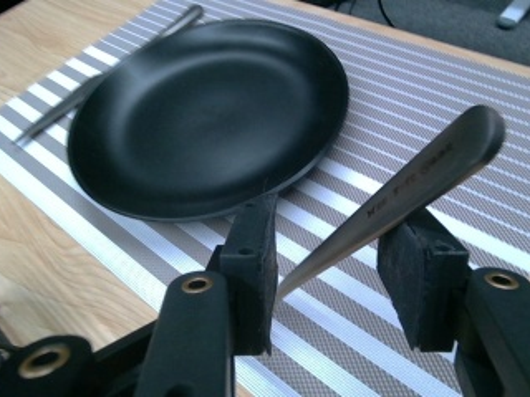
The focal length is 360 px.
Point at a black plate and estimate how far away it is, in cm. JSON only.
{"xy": [207, 121], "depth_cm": 28.5}
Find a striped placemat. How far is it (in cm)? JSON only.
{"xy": [342, 354], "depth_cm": 18.9}
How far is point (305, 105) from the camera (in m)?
0.278
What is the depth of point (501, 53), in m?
1.283
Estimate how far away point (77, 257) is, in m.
0.240
